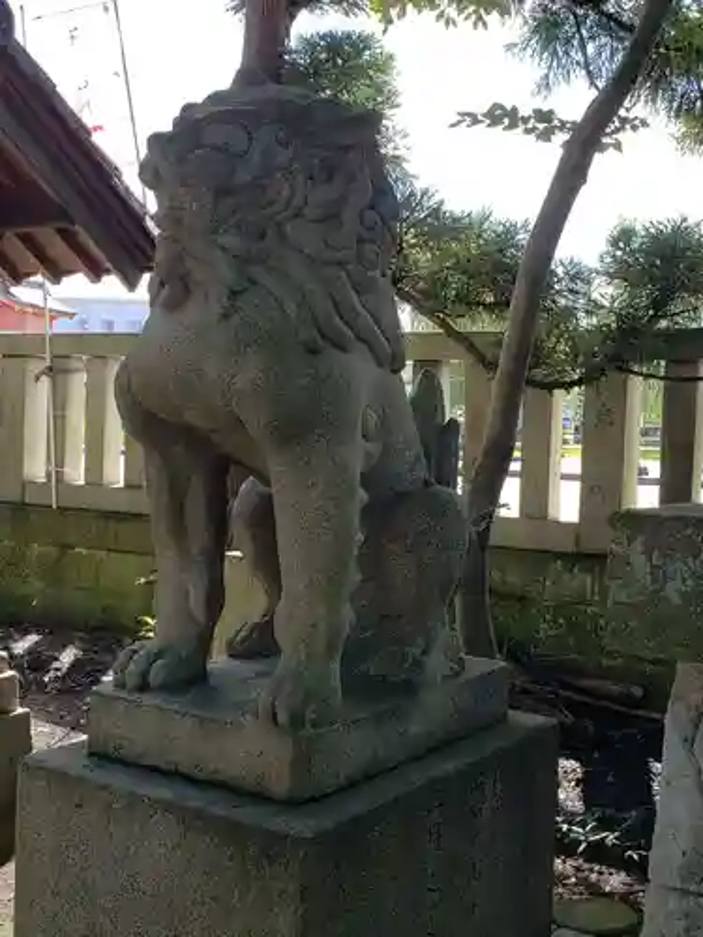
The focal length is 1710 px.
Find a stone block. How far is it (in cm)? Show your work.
Pixel: (284, 756)
Edge pixels: (89, 741), (505, 714)
Apparent size = sqrt((505 - 89)^2 + (741 - 714)^2) = 417 px
Actual size ≈ 62.6 cm
Distance from the camera = focal length * actual size / apparent size = 1710 * 62.6 / 417 = 256.7 cm
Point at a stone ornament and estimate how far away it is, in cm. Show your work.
Pixel: (289, 409)
Edge pixels: (250, 89), (323, 724)
Apparent size = sqrt((323 - 250)^2 + (724 - 89)^2) = 639 px
Actual size ≈ 94.2 cm
Distance from the camera = focal length * actual size / apparent size = 1710 * 94.2 / 639 = 252.1 cm
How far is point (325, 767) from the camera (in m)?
2.471
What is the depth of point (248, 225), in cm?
247.4
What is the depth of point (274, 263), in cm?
248.6
